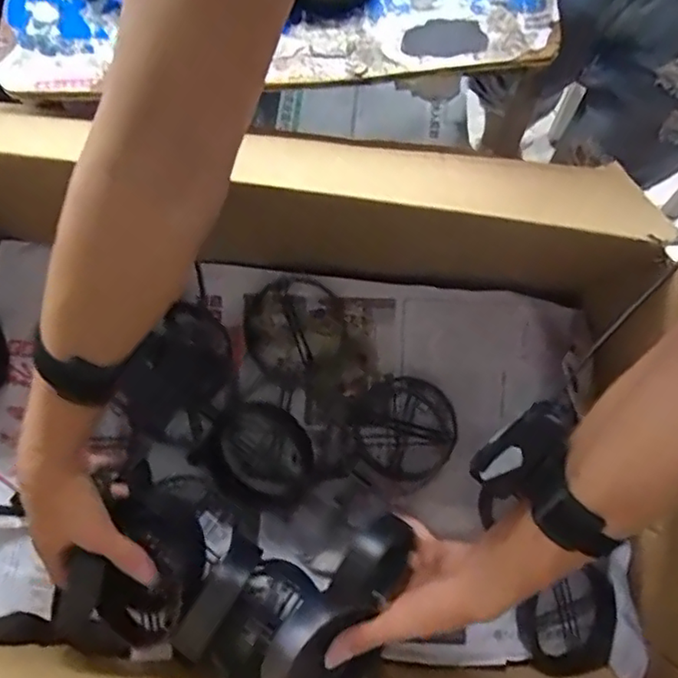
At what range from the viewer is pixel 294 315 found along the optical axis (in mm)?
593

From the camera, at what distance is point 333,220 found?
1.884 feet

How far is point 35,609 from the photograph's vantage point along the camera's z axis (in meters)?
0.537

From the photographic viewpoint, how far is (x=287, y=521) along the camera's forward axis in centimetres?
56.8

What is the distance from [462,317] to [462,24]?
26.7 centimetres

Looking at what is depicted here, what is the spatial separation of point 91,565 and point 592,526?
373mm

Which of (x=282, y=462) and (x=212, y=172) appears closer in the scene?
(x=212, y=172)

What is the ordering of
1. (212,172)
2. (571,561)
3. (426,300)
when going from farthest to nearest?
(426,300)
(571,561)
(212,172)

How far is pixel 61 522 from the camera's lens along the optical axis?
428 millimetres

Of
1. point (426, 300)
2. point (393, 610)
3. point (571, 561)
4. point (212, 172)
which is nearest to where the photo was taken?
point (212, 172)

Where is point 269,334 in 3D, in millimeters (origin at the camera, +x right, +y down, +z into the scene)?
(-70, -5, 601)

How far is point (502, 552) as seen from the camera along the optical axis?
0.417 metres

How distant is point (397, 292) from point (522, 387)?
155 millimetres

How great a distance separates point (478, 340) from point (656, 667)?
0.332 meters

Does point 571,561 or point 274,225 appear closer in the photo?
point 571,561

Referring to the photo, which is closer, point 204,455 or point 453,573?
point 453,573

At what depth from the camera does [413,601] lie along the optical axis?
0.447m

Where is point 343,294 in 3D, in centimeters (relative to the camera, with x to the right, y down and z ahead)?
(0.4, -4.4, 59.8)

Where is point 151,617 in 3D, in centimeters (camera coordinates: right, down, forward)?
(-15.5, 22.9, 49.0)

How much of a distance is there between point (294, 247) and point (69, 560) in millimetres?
331

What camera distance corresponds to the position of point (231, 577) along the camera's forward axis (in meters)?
0.478

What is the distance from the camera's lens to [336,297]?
59.7cm

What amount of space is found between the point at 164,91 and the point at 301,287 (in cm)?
32.7
